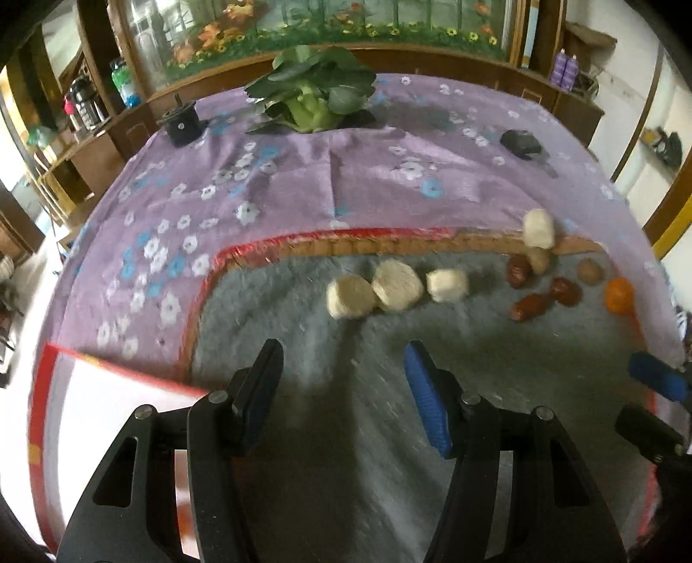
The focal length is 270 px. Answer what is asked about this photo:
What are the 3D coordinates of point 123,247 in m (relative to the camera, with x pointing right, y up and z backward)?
(-0.251, 0.040, -0.228)

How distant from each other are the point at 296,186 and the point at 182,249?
12.4 centimetres

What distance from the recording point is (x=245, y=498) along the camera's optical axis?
0.355ft

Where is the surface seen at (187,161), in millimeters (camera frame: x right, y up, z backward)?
(-219, 171, -302)

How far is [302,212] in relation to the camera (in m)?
0.22

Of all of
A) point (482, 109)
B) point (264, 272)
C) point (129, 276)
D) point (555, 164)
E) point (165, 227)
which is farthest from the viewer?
point (482, 109)

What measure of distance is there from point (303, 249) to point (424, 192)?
125 millimetres

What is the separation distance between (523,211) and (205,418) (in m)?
0.28

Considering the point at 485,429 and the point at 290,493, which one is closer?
the point at 485,429

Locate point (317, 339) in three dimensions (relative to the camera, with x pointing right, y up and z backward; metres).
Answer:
(-0.015, -0.034, -0.159)

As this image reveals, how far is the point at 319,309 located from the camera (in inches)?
6.67

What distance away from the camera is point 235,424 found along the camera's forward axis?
67 mm

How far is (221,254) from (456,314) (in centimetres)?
18.1

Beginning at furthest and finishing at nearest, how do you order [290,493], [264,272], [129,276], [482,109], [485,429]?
[482,109] > [129,276] > [264,272] > [290,493] > [485,429]

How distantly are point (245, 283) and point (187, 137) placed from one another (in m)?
0.33

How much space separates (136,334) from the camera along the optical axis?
174 millimetres

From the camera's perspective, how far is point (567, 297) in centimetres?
15.1

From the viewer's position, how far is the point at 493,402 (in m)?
0.13

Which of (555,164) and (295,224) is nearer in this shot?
(295,224)

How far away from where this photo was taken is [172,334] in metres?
0.17

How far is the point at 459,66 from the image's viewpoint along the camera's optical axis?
832 millimetres

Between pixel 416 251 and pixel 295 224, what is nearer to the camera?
pixel 416 251

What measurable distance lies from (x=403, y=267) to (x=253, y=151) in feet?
0.81
